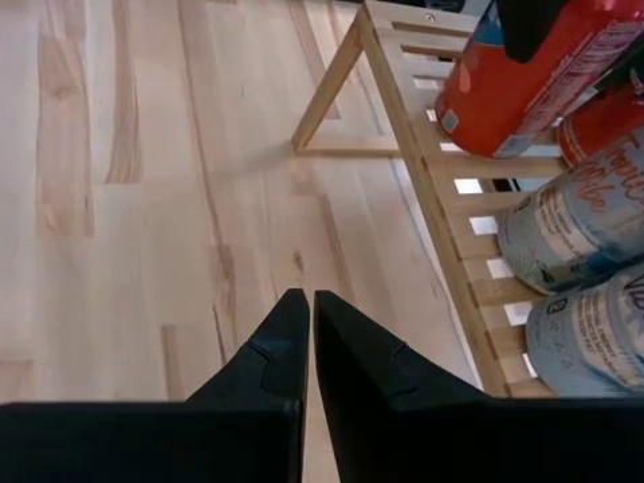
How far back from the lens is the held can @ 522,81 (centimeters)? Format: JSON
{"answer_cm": 23.0}
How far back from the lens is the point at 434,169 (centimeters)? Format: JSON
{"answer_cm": 27.2}
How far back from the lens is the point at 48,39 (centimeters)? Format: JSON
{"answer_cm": 39.1}
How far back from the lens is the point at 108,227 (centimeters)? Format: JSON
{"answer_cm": 34.2}
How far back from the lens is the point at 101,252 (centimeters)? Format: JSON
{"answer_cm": 33.2}
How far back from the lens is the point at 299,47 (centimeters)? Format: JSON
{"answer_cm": 52.1}
